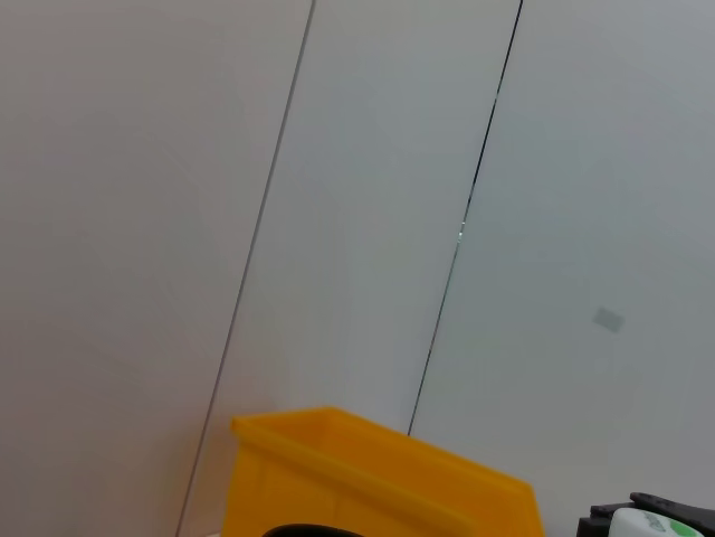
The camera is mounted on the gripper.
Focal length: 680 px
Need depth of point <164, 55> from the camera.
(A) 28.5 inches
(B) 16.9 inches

(B)

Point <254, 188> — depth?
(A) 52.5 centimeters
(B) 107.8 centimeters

(A)

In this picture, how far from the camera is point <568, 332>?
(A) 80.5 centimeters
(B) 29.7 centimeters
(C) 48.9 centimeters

(A)

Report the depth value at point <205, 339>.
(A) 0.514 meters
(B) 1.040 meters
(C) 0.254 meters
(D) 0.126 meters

(A)

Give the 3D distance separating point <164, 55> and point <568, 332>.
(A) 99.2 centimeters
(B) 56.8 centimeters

(B)

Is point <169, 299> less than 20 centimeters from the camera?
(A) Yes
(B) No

(B)

